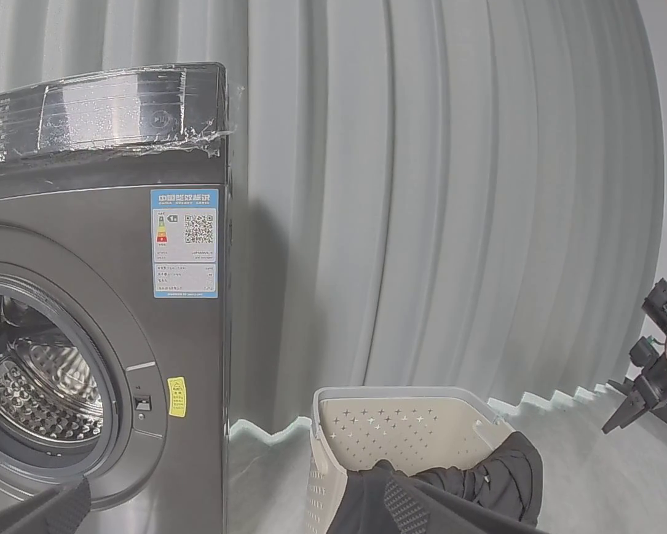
How far is the drum at (33, 378) from where the picture was taken in mm?

Approximately 456 millimetres

How far is the basket at (397, 428) from where the picture was taken in mm?

Approximately 692 millimetres

How far is the surface at (498, 401) from where the picture was taken in mm?

Approximately 1303 millimetres

